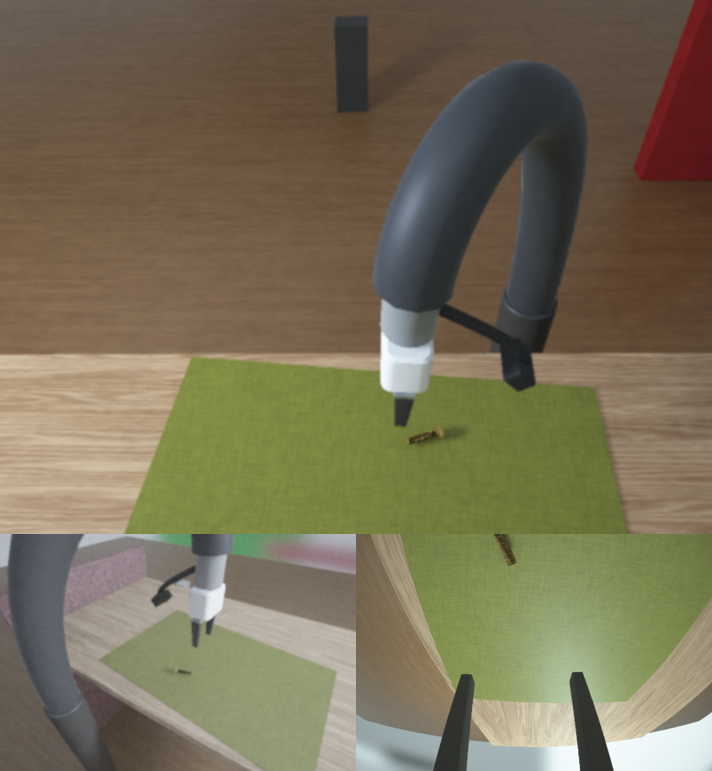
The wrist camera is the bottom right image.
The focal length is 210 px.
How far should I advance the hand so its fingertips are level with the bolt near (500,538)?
11.4 cm ahead.

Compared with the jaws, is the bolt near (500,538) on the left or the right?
My answer: left.

